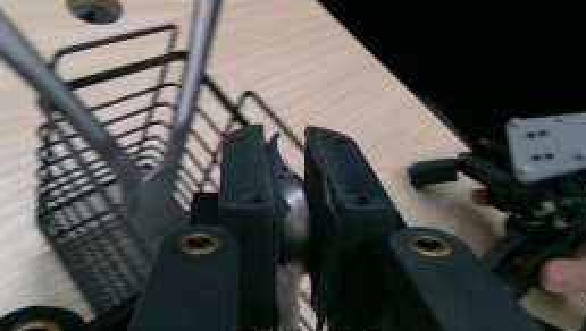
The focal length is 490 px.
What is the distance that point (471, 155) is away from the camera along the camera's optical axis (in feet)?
1.38

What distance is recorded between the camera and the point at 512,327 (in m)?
0.06

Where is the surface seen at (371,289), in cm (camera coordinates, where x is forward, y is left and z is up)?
(8.4, -1.3, -2.0)

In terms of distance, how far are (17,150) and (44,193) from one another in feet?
0.26

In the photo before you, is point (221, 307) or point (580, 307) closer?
point (221, 307)

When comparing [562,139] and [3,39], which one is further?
[562,139]

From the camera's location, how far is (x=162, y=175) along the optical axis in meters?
0.23

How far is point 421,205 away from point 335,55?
18.2cm

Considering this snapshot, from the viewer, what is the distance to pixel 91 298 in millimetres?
281

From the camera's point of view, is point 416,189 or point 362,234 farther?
point 416,189

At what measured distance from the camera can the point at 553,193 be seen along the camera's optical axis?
1.064 feet

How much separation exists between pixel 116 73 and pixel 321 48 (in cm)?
32.5

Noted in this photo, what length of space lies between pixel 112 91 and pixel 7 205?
0.405ft

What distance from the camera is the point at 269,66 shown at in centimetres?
46.7

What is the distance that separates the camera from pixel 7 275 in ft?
0.89

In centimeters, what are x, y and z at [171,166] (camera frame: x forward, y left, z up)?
(23.6, 5.9, -0.1)

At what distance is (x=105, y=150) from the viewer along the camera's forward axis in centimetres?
21.2
